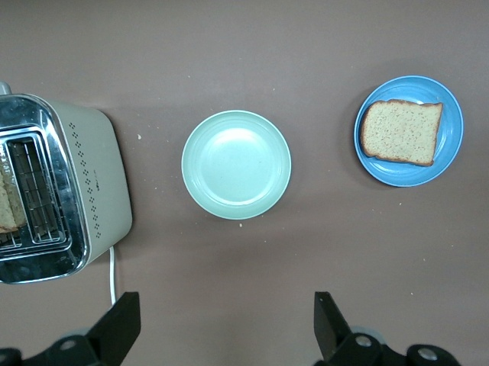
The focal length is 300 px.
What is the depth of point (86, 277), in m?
0.591
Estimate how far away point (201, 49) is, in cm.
52.9
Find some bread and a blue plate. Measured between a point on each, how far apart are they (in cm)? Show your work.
Bread: pixel (399, 129), depth ≈ 53.0 cm
Blue plate: pixel (413, 88), depth ≈ 53.7 cm
Difference across the image ≈ 8.2 cm
Depth difference = 53.7 − 53.0 = 0.7 cm
Total distance = √(difference across the image² + depth difference²) = √(8.2² + 0.7²) = 8.2 cm
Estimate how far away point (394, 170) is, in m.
0.553
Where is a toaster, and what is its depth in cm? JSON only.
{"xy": [62, 162], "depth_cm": 37.7}
